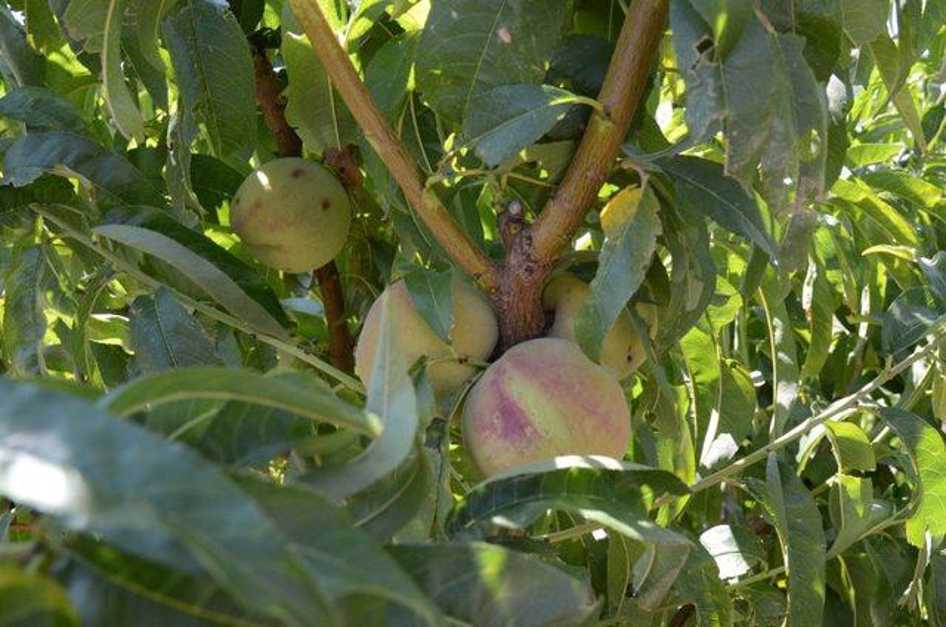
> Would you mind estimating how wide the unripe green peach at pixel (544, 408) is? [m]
Around 0.066 m, I'd say.
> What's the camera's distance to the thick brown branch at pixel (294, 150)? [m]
The camera is 0.972 m from the thick brown branch at pixel (294, 150).
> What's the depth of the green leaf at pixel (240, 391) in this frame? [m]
The depth is 0.537 m.
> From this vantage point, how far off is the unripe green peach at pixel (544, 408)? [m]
Approximately 0.740 m.
